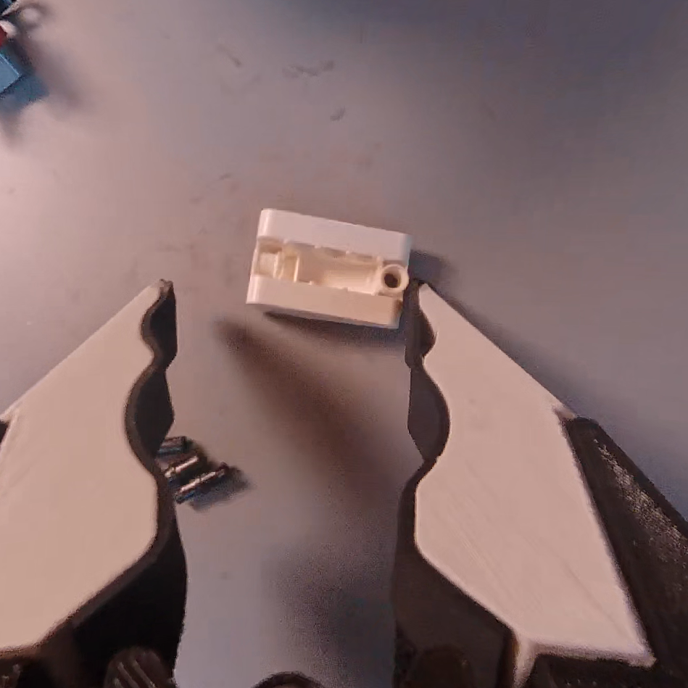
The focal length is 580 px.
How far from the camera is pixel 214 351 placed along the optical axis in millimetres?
160

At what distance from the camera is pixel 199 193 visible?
164 millimetres

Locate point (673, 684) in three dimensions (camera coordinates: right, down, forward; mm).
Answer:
(33, 34, 61)

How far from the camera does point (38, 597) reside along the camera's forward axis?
0.06 meters

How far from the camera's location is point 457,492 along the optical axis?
82 mm

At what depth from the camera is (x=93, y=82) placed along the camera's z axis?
0.548 ft

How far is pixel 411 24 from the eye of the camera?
0.545 ft

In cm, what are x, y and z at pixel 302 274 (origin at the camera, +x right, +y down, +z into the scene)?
(-1.2, -1.8, 15.1)

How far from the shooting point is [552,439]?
91 millimetres

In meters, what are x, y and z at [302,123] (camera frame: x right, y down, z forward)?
(-0.013, -0.062, 0.165)

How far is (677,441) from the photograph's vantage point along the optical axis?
6.10 inches

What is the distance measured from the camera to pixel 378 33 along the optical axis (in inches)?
6.54
